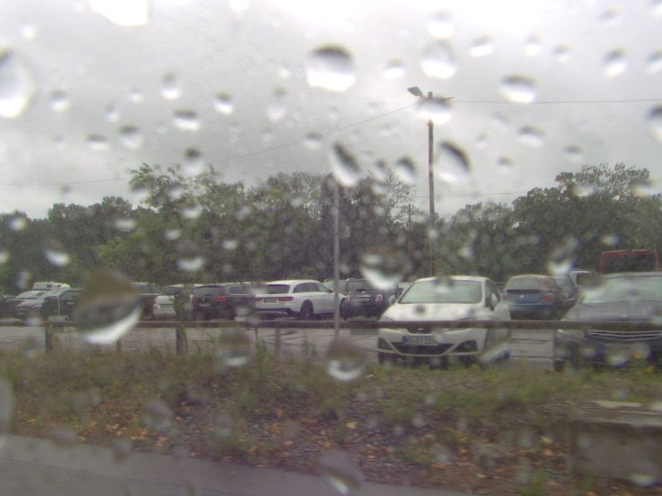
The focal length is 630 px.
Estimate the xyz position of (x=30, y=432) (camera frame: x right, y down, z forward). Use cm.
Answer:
(-313, 184, 628)

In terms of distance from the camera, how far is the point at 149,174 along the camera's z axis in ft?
31.5

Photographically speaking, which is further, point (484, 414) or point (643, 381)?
point (643, 381)

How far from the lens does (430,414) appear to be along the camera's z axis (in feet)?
19.1

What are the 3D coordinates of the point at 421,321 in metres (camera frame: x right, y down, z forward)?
(1.16, 0.91, 8.17)

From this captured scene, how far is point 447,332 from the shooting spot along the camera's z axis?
891 cm

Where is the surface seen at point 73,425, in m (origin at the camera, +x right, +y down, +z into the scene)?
(-2.66, 1.76, 6.27)

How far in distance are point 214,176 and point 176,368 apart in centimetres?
313

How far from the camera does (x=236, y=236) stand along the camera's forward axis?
8636mm

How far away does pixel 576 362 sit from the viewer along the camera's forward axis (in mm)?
7075

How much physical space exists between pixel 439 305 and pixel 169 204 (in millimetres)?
4354

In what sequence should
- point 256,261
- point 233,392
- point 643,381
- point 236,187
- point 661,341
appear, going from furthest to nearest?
point 236,187 > point 256,261 > point 661,341 > point 233,392 > point 643,381

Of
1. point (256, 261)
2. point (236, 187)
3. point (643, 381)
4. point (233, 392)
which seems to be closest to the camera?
point (643, 381)

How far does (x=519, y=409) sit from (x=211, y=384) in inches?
133

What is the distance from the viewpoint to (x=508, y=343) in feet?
37.7

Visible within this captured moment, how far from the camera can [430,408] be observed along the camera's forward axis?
5.92 metres

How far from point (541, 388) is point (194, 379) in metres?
3.74

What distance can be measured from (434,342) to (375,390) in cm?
266

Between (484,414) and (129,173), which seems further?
(129,173)

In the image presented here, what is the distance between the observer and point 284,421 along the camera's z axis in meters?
6.24

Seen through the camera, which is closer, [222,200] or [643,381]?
[643,381]

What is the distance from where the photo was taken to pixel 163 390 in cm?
707

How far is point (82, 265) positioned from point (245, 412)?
61.1m
